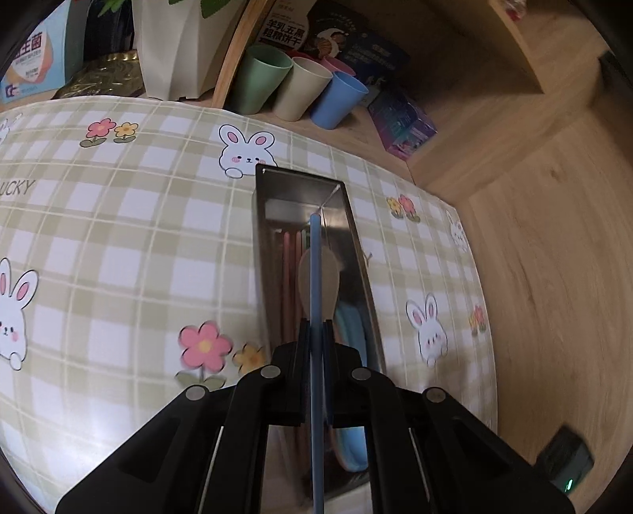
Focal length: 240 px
range to the spot at pixel (516,302) ... 35 cm
range to the spot at pixel (485,248) ... 43 cm
range to the spot at pixel (383,187) ... 37 cm
range to the spot at pixel (371,208) ... 33 cm
range to the spot at pixel (136,218) ... 17 cm
